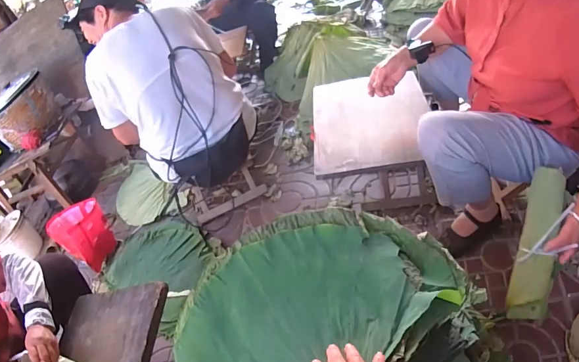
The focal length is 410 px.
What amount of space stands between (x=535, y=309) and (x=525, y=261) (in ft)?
0.347

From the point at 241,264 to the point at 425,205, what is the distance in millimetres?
791

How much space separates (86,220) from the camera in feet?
4.662

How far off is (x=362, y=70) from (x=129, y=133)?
91.5 centimetres

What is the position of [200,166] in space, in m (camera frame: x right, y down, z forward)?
(-0.268, -0.048, 1.210)

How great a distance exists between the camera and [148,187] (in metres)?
1.753

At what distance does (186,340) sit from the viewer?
585 mm

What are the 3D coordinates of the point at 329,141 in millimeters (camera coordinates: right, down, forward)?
(107, -108, 1100)

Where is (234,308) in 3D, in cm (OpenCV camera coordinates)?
(-8.6, 19.2, 59.0)

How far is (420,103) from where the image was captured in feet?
3.786

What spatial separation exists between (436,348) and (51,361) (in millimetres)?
752

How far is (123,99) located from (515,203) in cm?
122.5

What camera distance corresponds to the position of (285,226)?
652 mm

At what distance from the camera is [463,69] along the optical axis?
1102 mm

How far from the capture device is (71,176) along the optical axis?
1.880 metres

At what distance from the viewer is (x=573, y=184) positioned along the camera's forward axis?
2.386 ft

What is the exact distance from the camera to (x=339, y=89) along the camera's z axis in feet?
4.246
